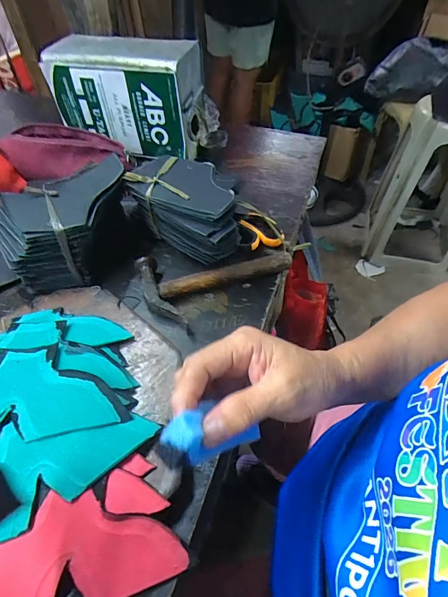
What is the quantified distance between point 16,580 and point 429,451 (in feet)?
0.954

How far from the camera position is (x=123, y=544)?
0.267 metres

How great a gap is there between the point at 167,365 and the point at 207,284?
0.384ft

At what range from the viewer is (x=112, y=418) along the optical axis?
1.009 ft

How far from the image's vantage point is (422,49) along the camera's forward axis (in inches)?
50.26

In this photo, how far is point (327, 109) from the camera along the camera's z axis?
1479 mm

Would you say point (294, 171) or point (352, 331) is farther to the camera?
point (352, 331)

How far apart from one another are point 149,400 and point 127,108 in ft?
1.557

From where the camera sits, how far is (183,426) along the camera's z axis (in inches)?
8.09

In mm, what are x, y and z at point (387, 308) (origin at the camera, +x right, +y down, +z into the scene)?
(595, 37, 1322)

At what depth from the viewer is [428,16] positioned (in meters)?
1.270

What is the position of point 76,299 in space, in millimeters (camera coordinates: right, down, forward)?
(-171, 1, 423)

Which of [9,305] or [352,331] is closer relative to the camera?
[9,305]

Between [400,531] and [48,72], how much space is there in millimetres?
720

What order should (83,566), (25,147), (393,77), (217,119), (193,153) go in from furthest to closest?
(393,77)
(217,119)
(193,153)
(25,147)
(83,566)

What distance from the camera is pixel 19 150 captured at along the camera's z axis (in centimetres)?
55.5

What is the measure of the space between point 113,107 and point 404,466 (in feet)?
2.047

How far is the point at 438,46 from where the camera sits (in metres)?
1.255

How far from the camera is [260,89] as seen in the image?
84.64 inches

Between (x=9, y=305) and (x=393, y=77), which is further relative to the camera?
(x=393, y=77)

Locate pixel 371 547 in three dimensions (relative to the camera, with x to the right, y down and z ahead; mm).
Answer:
(89, 151, 220)

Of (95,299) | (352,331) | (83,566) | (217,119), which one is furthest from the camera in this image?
(352,331)

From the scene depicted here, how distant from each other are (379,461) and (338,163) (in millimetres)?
1568
